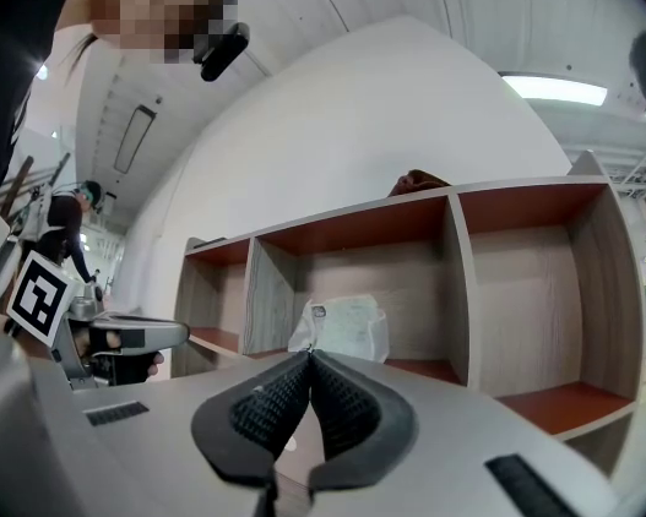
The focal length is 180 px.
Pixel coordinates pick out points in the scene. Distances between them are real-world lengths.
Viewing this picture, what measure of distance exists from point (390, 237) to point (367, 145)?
27.3cm

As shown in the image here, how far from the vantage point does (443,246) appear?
270mm

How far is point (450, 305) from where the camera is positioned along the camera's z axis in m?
0.24

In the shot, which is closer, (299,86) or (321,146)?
(321,146)

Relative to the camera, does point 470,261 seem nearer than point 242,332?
Yes

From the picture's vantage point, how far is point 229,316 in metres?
0.48

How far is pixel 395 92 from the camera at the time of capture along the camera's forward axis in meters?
0.43

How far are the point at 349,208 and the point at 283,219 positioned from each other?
0.883ft

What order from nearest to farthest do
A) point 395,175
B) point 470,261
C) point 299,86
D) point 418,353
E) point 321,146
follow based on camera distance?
point 470,261, point 418,353, point 395,175, point 321,146, point 299,86

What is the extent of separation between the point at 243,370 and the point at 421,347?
0.29 meters

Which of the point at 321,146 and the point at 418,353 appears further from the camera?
the point at 321,146

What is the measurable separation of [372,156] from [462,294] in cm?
36.6

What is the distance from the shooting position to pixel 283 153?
565 mm

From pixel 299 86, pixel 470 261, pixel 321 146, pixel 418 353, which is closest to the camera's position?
pixel 470 261

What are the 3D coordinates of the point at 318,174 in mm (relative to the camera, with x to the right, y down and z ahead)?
(-11, -221, 462)

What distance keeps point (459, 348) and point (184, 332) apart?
0.32m

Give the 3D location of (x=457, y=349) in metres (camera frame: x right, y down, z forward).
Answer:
(0.161, 0.107, 0.182)

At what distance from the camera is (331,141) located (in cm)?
47.9

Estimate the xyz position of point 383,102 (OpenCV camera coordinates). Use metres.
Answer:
(0.186, -0.460, 0.442)

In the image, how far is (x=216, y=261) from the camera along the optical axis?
49.3cm

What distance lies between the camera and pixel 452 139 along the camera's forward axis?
32.5 centimetres

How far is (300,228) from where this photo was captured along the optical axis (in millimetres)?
283

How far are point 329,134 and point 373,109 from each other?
0.15 m
